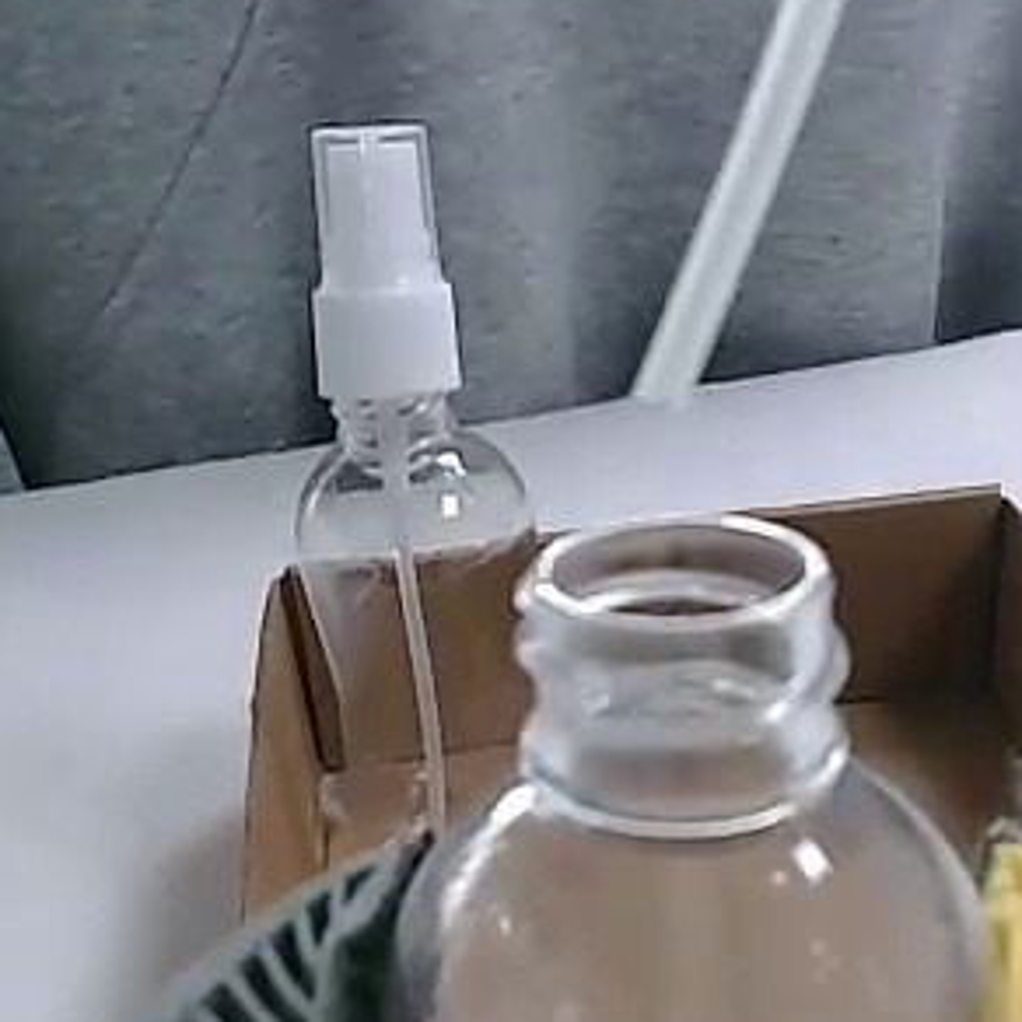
Operator: Looking through the camera, which side of the bottle at (684, 1009) does the white cap at (386, 344) sit on, left or right?
Robot: Left.
Operator: Which vertical edge of the frame is not the closest one to the bottle at (684, 1009), left or right?
Robot: Left.
Operator: If the two vertical halves of the frame changed places, would the part of the box at (985, 652) be found to the left of the centre line?
Robot: Yes.
